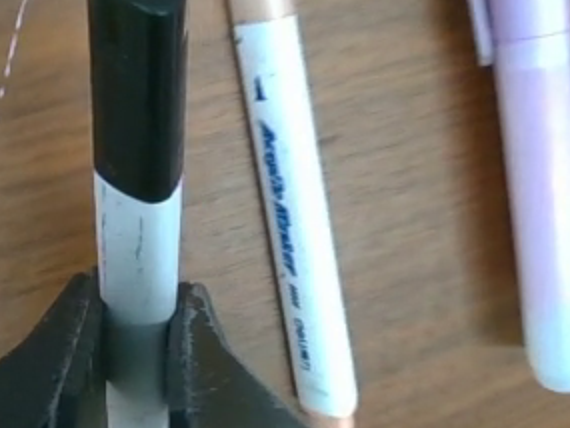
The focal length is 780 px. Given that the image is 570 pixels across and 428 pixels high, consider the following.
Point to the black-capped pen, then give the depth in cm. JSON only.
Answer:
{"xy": [137, 195], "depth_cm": 10.6}

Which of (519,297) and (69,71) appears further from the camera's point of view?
(519,297)

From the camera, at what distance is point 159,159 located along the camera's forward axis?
4.01 inches

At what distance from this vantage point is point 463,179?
0.18 metres

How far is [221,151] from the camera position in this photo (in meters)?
0.16

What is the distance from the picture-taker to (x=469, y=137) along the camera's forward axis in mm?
181

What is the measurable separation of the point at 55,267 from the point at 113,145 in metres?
0.07

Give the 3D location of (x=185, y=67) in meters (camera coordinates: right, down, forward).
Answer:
(-0.013, -0.018, 0.096)

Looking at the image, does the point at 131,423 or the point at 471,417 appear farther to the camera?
the point at 471,417

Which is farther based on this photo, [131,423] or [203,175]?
[203,175]

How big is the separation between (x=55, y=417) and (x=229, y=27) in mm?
97

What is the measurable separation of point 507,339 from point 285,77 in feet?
0.29

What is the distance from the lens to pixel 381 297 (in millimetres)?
184

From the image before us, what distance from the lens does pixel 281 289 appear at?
0.565 ft

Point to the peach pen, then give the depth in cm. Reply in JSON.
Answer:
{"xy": [287, 185], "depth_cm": 16.1}

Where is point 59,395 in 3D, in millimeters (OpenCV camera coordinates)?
(-26, 21, 89)

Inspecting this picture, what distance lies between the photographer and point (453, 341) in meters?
0.19

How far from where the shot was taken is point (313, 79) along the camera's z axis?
0.17m

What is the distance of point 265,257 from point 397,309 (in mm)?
35
